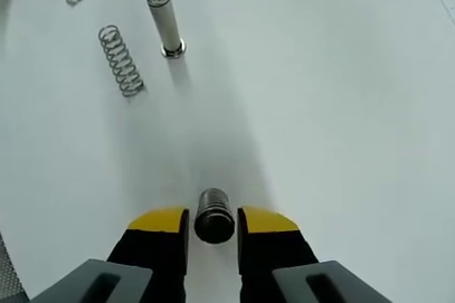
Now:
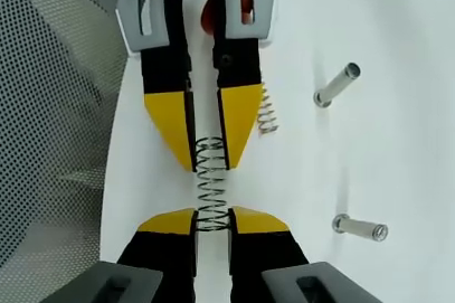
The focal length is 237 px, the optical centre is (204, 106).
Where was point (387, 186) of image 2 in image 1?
out of view
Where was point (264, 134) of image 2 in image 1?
[71, 7]
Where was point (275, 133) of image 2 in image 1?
[80, 2]
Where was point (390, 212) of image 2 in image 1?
[246, 20]
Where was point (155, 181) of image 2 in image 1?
[4, 84]
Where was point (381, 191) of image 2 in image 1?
[218, 3]
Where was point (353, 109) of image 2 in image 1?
out of view
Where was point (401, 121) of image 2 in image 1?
out of view
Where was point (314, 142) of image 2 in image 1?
out of view
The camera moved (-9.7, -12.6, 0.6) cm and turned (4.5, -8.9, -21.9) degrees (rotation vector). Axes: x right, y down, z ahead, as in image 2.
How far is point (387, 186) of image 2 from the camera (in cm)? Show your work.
Match in image 1: out of view, so can't triangulate
Estimated depth ≈ 15.8 cm
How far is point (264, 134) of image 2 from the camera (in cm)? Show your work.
Match in image 1: (71, 7)
Lens distortion: too large to triangulate
Estimated depth ≈ 18.3 cm
